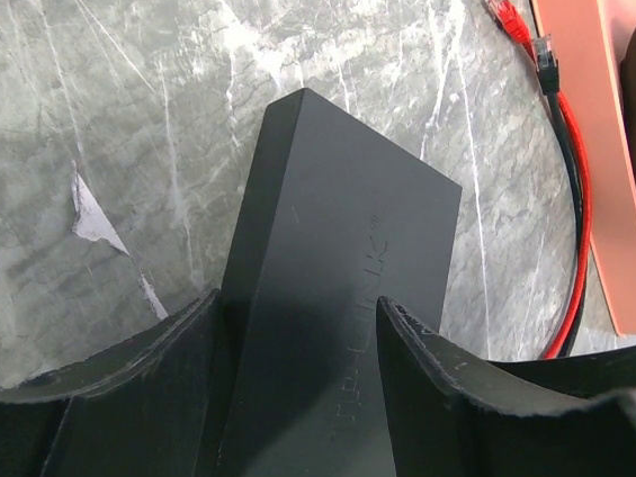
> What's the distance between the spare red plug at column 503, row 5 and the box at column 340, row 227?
About 21.3 centimetres
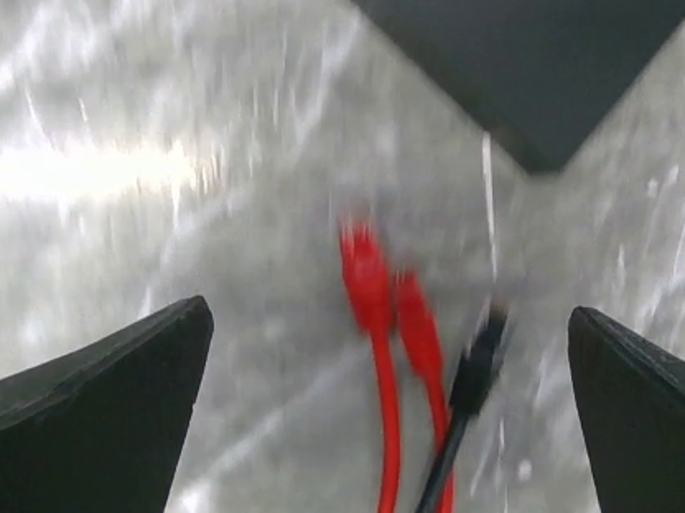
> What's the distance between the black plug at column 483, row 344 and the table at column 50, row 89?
About 16.3 centimetres
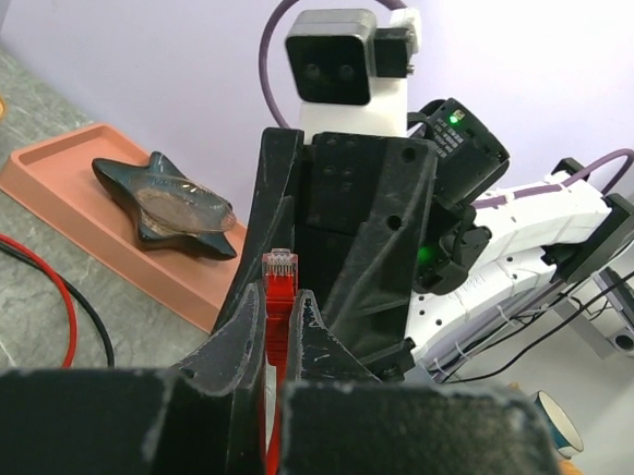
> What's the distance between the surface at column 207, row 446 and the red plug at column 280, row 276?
About 8.6 centimetres
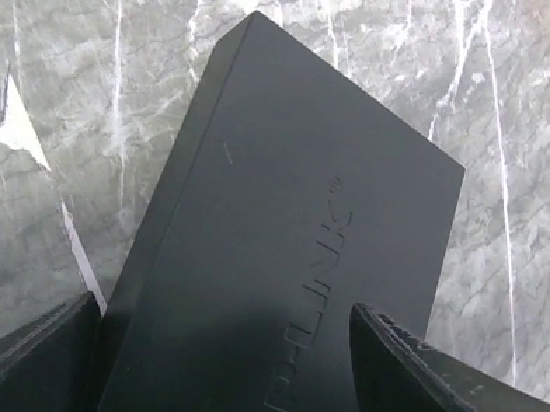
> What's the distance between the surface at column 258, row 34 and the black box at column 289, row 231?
About 5.8 centimetres
